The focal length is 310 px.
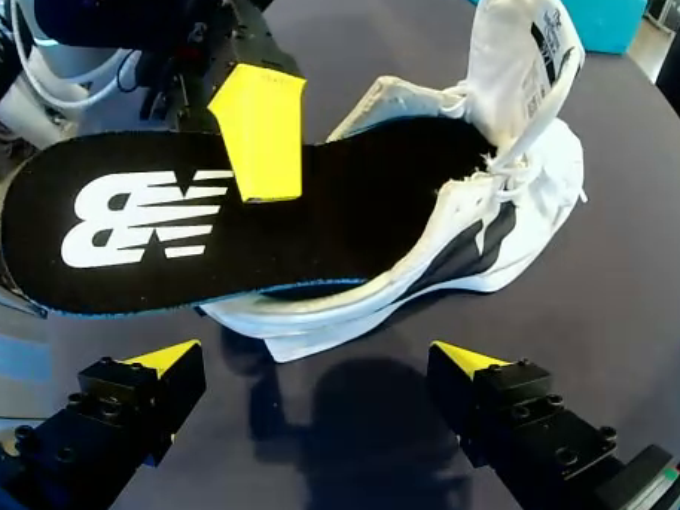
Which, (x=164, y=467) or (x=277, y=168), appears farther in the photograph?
(x=164, y=467)

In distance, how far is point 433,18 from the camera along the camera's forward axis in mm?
321

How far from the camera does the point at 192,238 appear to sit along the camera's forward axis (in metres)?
0.077

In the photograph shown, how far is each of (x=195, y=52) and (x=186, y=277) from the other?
94 mm

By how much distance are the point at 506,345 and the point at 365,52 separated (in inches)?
12.66

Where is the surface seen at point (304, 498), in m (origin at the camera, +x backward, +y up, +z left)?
(-0.168, -0.170, 0.021)

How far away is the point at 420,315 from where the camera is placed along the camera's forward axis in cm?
20.6

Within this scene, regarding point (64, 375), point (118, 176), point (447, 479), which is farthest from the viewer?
point (64, 375)

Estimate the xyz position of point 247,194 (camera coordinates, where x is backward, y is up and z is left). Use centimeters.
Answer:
(-8.4, 1.7, 2.6)

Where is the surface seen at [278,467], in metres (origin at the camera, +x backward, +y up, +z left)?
(-0.177, -0.148, 0.039)

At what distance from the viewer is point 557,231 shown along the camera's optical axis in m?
0.215

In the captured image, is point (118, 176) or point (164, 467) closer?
point (118, 176)

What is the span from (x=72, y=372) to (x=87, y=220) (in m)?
0.270

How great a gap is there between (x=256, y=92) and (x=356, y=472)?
218 millimetres

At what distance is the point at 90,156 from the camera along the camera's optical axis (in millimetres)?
62

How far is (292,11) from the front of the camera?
13.72 inches

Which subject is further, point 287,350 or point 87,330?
point 87,330

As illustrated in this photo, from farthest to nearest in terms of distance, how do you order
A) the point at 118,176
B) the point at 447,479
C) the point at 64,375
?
the point at 64,375, the point at 447,479, the point at 118,176

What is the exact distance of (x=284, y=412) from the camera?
0.625 feet

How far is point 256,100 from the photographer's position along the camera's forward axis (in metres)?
0.079

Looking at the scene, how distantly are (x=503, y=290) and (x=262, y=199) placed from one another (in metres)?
0.189

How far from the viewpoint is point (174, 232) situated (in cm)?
7.4

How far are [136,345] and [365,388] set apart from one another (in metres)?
0.183
